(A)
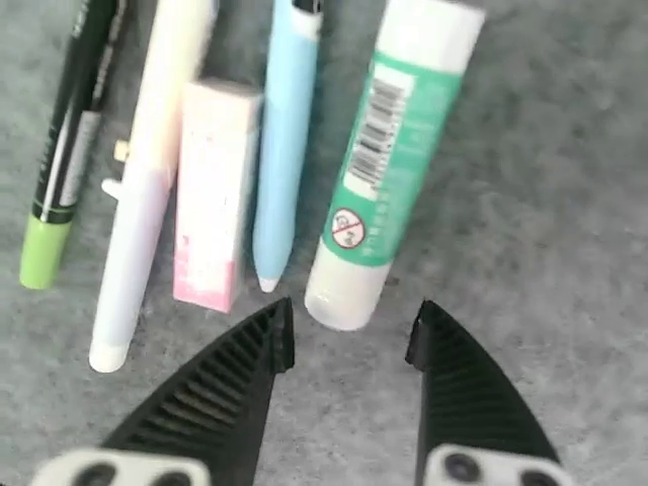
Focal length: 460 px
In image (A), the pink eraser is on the left.
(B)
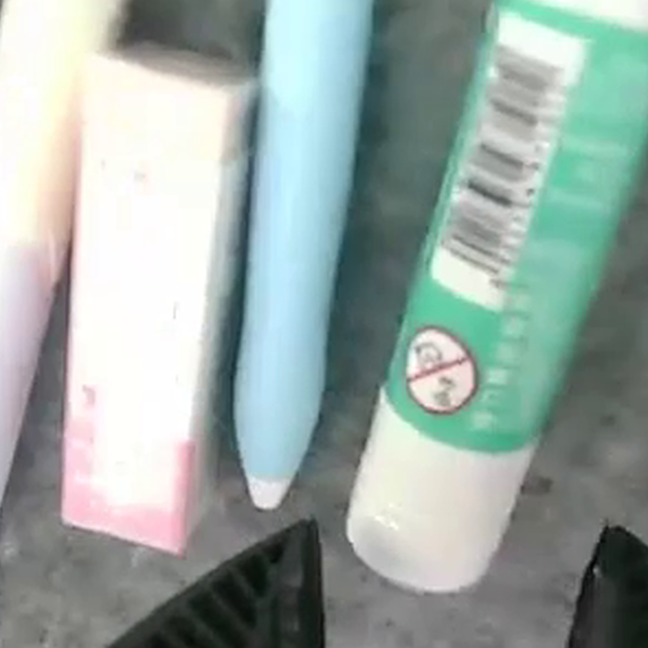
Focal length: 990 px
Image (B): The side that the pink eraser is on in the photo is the left.
